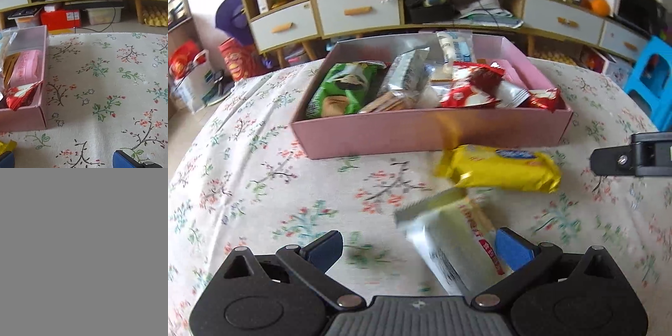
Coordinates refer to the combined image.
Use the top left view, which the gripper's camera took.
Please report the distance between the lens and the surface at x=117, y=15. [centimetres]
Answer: Approximately 106.5 centimetres.
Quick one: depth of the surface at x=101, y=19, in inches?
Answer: Approximately 42.4 inches.
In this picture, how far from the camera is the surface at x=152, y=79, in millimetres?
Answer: Approximately 281 millimetres.
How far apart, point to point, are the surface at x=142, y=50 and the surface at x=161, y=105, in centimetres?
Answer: Approximately 13.2 centimetres.
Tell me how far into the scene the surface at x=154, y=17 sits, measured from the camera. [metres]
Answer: Approximately 1.102 metres.
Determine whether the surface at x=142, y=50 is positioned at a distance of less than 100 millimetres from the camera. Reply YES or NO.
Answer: NO.
